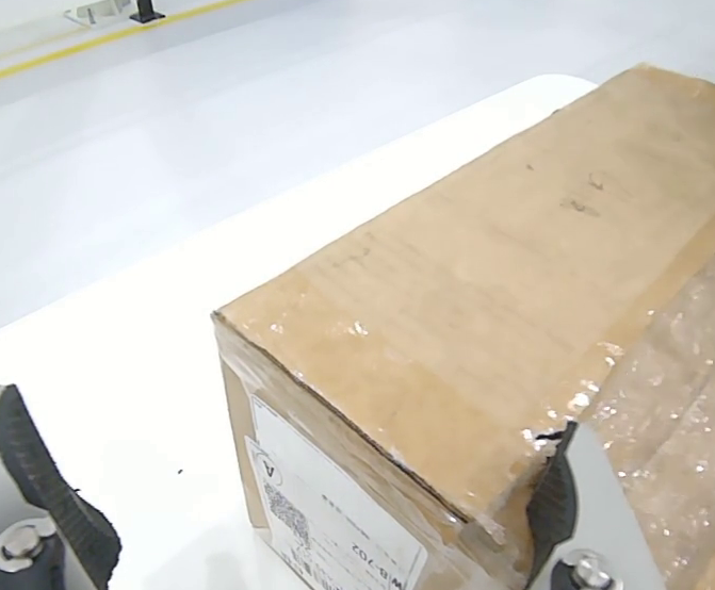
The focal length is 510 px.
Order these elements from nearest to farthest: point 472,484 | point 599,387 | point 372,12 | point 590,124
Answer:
point 472,484
point 599,387
point 590,124
point 372,12

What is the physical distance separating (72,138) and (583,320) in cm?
217.4

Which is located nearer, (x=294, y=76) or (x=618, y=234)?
(x=618, y=234)

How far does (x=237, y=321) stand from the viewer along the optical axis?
132mm

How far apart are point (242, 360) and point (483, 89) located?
240.6 centimetres

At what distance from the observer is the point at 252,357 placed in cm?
13.1

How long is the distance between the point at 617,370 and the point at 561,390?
18mm

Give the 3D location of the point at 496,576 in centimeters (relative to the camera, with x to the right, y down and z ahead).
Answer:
(3.2, 6.2, 10.7)

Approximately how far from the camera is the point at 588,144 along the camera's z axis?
0.725 ft

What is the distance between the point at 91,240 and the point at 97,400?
1.373m

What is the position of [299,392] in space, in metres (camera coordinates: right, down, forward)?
(-0.014, 0.023, 0.123)

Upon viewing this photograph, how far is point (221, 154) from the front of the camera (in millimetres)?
1875

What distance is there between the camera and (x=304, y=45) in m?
2.578

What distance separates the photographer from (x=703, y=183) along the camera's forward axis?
0.209 meters

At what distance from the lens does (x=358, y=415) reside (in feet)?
0.380

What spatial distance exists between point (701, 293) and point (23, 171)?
2078 mm

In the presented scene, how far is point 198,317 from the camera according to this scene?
1.239 ft

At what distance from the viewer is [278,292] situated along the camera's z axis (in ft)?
0.468

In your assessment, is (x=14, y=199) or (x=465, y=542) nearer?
(x=465, y=542)

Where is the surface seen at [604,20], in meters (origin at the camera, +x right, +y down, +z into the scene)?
(1.248, -1.378, 2.977)

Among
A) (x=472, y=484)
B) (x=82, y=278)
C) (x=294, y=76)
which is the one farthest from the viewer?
(x=294, y=76)

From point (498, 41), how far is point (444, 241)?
2.859 meters

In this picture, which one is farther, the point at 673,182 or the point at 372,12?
the point at 372,12
